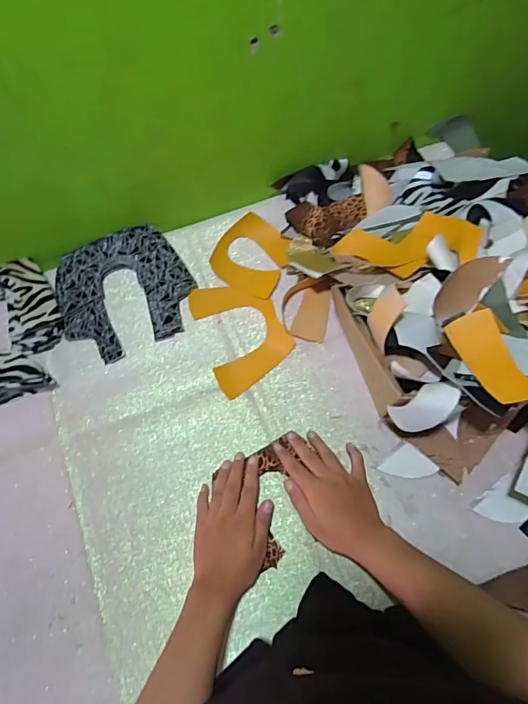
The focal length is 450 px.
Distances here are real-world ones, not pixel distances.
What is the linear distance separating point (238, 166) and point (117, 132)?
18.0 centimetres

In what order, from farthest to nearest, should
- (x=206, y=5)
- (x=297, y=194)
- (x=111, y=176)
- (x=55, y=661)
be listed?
(x=297, y=194), (x=111, y=176), (x=55, y=661), (x=206, y=5)

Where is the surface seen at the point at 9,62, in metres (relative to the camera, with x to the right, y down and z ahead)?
(-0.268, -0.306, 0.449)

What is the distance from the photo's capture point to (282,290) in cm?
67.4

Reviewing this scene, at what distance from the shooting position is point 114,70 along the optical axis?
1.618 ft

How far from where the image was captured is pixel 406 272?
0.57 m

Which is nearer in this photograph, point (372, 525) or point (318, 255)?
point (372, 525)

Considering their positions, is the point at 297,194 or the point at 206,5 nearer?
the point at 206,5

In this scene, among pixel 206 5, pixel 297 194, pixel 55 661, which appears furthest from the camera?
pixel 297 194

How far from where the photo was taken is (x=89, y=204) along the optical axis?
2.097ft

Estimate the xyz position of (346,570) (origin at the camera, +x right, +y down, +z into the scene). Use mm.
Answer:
(96, 256, 547)

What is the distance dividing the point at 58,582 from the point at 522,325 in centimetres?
62.2

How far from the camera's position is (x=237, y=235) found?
0.70m

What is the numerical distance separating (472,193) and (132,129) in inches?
18.34

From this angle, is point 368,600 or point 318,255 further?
point 318,255

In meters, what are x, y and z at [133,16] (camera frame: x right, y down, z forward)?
(-0.138, -0.354, 0.453)

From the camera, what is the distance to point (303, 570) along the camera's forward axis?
543 mm

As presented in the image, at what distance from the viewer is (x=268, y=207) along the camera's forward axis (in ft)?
2.42

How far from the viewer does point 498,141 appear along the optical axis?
2.651 feet

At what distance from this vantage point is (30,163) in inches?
21.86

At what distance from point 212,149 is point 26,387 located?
1.355 feet

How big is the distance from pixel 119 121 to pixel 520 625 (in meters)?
0.66

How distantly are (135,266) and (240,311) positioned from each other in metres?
0.18
